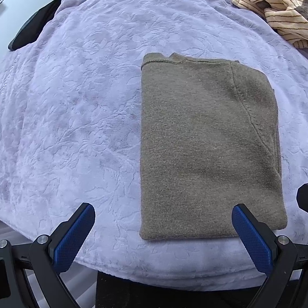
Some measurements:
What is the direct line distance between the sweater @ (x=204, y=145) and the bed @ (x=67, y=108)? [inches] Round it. The real-world distance between the sweater @ (x=204, y=145) and the bed @ (x=67, y=108) is approximately 11in.
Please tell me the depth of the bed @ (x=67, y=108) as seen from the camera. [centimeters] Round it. The distance from the camera to the bed @ (x=67, y=108) is 30cm.
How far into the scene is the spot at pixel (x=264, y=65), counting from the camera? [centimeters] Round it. In this image, the depth of the spot at pixel (x=264, y=65) is roughly 26cm.
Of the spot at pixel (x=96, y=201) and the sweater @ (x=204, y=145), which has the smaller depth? Of the spot at pixel (x=96, y=201) and the sweater @ (x=204, y=145), the shallower in depth is the sweater @ (x=204, y=145).
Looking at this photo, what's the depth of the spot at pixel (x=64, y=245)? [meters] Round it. The spot at pixel (x=64, y=245) sits 0.06m from the camera.
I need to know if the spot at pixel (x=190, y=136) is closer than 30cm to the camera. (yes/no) yes
